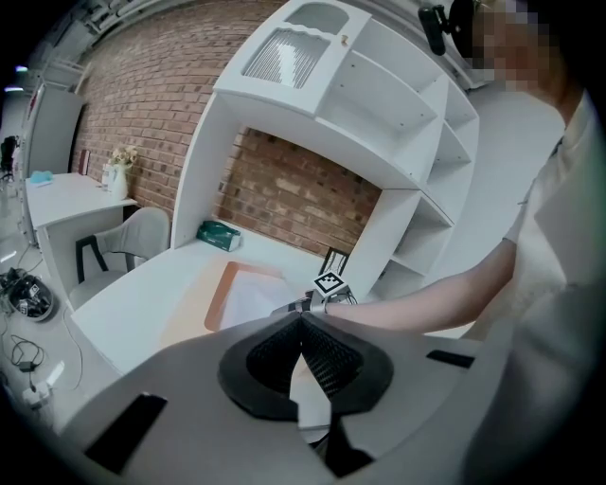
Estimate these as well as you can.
distance from camera to pixel x=333, y=239? Roughly is fine. Tell me briefly. 75 cm from the camera.
Relative to the camera, is pixel x=276, y=160 nearer than pixel x=173, y=234? (yes/no) no
Work out how far pixel x=335, y=181 is from the camera's viewpoint. Roughly is fine. Tell me briefly. The camera is 65 cm from pixel x=335, y=181.
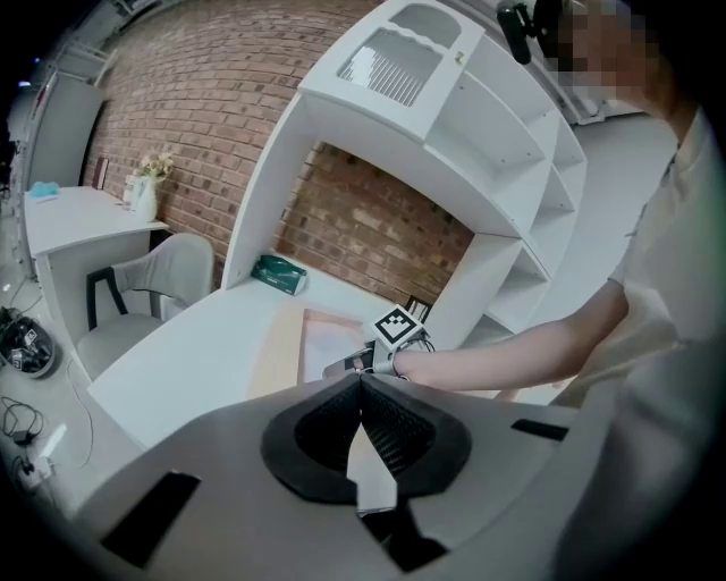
distance from camera to pixel x=412, y=389? Roughly is fine. Tell me briefly. 8 cm from the camera.
Relative to the camera, is pixel x=276, y=323 nearer than pixel x=395, y=146? (yes/no) yes
Work out how far pixel x=377, y=426 is from the camera's viewpoint. Roughly is fine. Tell me briefly. The camera is 8 cm from pixel x=377, y=426.
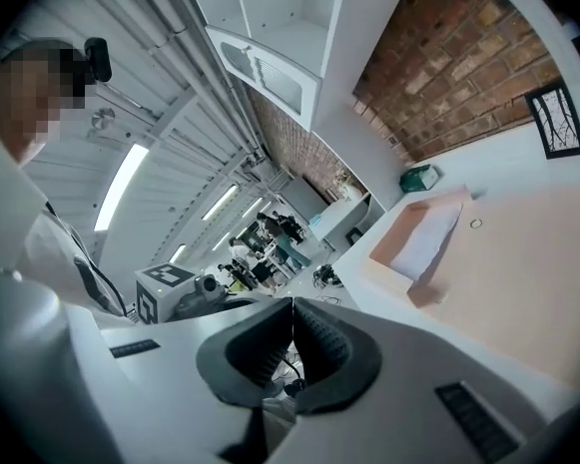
distance from camera to pixel x=422, y=263? Roughly is fine. Tell me briefly. 28 cm from the camera.
Relative to the camera, is pixel x=311, y=176 nearer than pixel x=248, y=152? (yes/no) yes
Work out how far pixel x=228, y=162 is from the camera's viewpoint. Roughly is fine. Tell me briefly. The camera is 313 cm from pixel x=228, y=162.
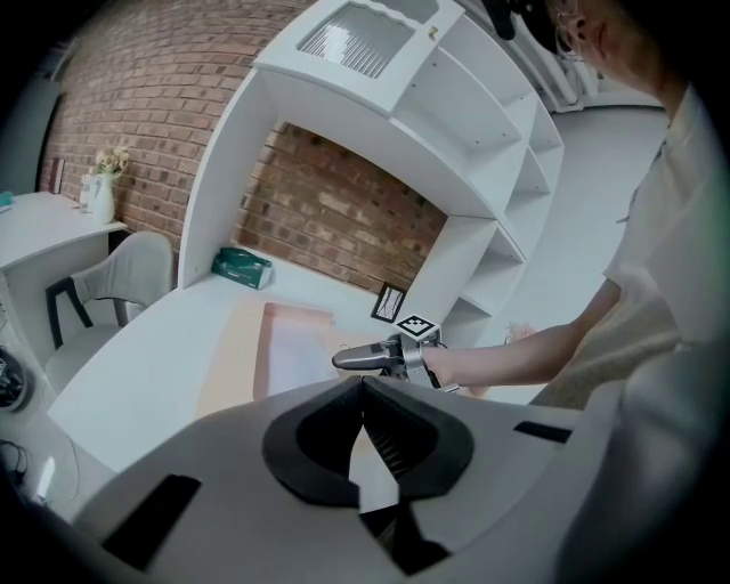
distance from camera to pixel x=372, y=261? Roughly is fine. Tell me briefly. 71 cm from the camera.
Relative to the camera, is pixel x=353, y=288 nearer than pixel x=487, y=370? (yes/no) no
Work out how far pixel x=392, y=140 is from the camera's viewpoint. Roughly is fine. Tell me briefly. The camera is 32 cm from pixel x=392, y=140.
